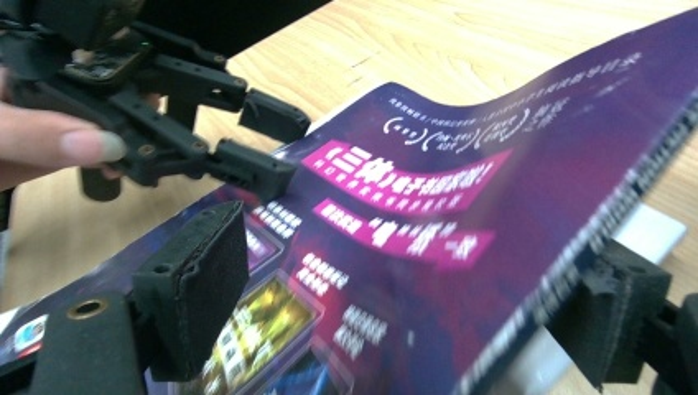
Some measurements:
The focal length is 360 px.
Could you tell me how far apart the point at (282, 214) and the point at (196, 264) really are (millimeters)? 119 millimeters
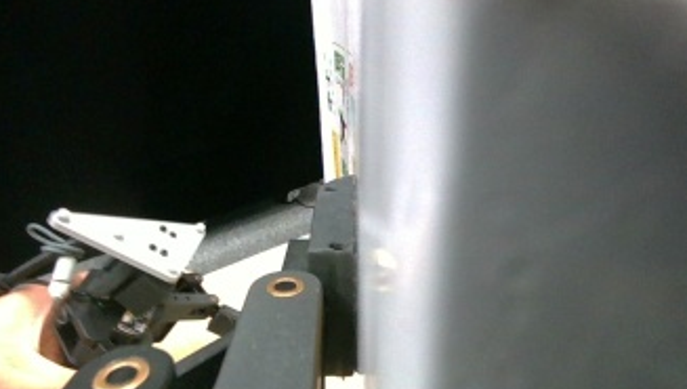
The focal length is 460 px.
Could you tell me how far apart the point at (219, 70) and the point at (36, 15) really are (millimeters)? 442 millimeters
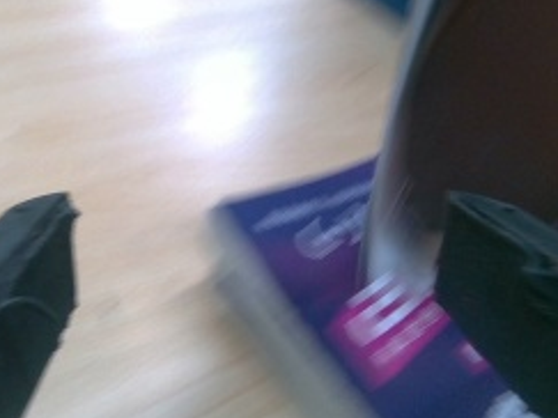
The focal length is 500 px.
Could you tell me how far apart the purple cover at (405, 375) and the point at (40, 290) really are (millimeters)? 131 millimeters
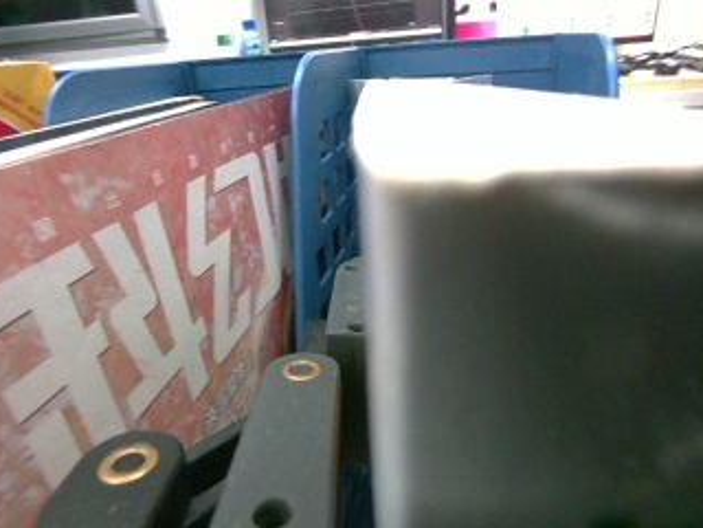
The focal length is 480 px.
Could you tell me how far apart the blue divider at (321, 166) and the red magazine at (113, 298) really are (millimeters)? 89 millimeters
